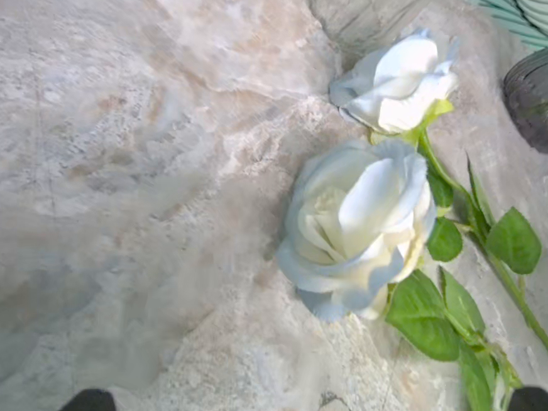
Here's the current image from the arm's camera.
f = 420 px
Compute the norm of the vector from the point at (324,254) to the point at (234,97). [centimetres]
About 9.7 centimetres, straight-line.
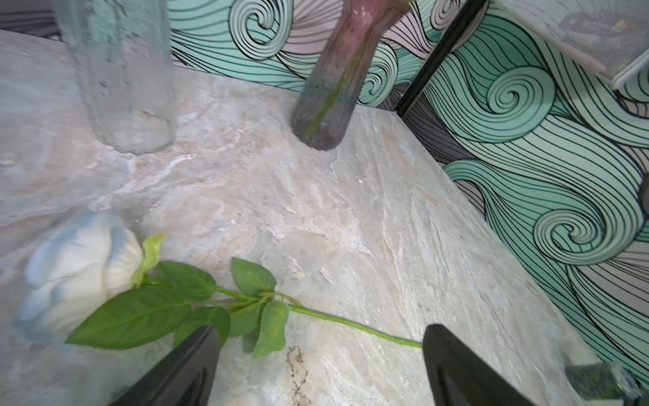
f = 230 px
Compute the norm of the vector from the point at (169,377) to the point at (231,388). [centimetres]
About 14.3 centimetres, straight-line.
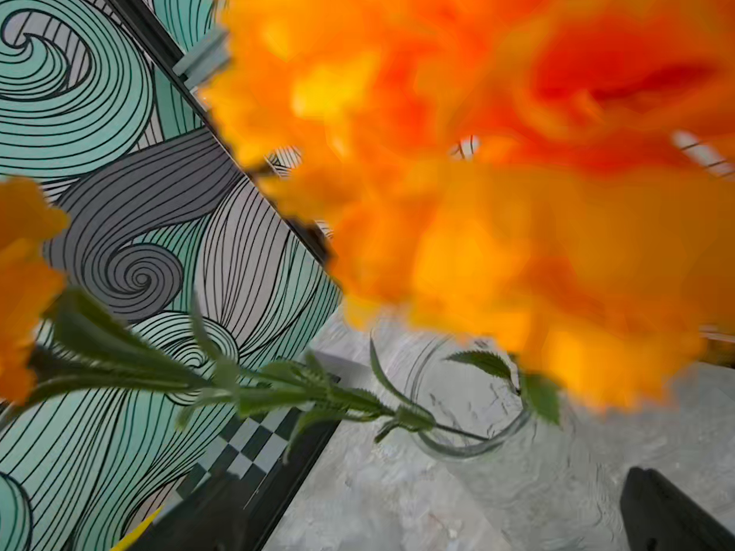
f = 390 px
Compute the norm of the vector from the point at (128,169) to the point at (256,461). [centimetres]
About 41.0 centimetres, straight-line.
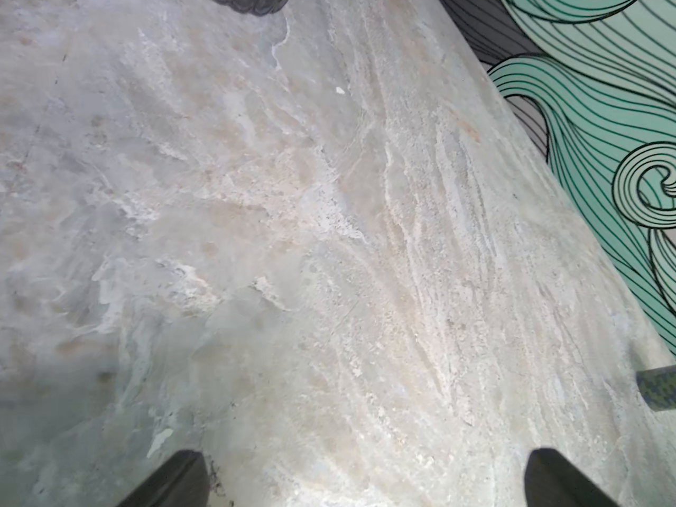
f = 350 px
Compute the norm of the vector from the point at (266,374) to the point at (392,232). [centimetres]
About 14.0 centimetres, straight-line.
